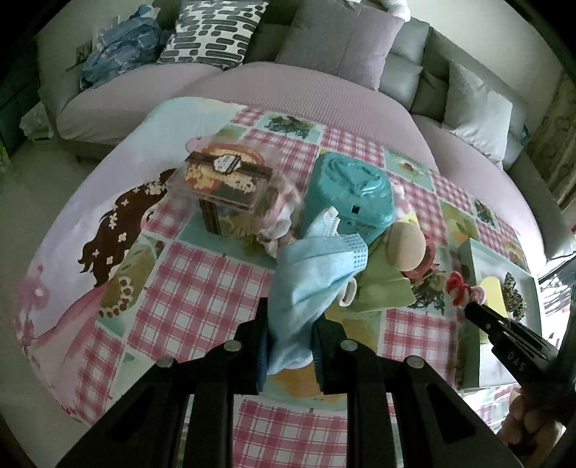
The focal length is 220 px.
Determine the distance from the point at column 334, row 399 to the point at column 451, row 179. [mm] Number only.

598

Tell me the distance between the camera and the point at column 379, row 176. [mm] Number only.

195

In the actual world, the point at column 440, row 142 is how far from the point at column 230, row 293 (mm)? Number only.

803

